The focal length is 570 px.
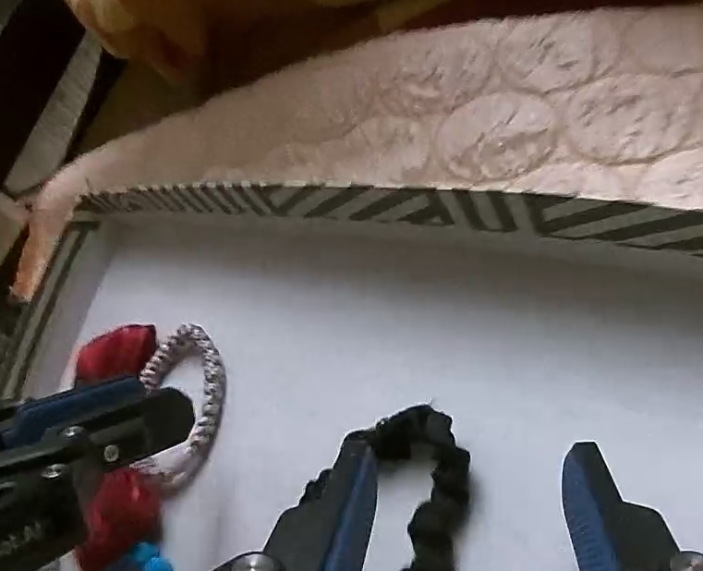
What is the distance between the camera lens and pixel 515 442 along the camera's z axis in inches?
5.80

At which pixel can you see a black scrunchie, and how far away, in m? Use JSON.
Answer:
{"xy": [431, 529], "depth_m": 0.140}

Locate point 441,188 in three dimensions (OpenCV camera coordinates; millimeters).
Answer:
(24, -27, 155)

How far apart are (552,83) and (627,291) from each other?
0.08 meters

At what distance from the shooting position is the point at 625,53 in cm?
16.5

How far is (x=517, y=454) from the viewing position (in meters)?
0.14

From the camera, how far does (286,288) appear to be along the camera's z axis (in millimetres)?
213

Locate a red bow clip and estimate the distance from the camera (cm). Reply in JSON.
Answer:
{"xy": [115, 354], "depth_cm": 23.8}

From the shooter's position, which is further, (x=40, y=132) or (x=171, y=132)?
(x=40, y=132)

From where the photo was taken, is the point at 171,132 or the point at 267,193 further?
the point at 171,132

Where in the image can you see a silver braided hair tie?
(213,376)

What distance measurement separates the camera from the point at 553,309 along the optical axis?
0.16 meters

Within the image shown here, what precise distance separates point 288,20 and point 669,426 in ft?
0.73

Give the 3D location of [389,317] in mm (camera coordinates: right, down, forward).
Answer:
(12, 10, 185)

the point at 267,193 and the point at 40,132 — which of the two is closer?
the point at 267,193

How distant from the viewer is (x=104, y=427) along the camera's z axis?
15.6 centimetres

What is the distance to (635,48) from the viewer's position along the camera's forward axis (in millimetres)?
163

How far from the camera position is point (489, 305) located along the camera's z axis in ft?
0.55

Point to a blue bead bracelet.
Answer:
(137, 559)

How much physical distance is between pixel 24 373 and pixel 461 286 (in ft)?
0.75

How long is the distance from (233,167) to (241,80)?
0.05 m
